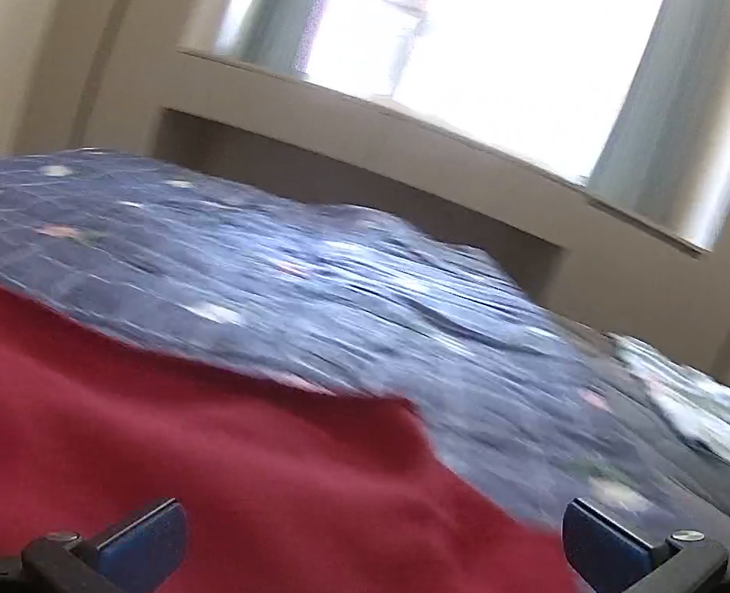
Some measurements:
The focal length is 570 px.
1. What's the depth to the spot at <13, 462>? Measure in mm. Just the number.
200
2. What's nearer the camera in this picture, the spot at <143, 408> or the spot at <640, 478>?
spot at <143, 408>
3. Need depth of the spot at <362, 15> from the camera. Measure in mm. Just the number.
2235
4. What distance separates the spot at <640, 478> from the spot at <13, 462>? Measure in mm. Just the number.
451
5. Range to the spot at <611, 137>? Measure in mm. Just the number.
2117
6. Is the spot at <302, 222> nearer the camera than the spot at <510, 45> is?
yes
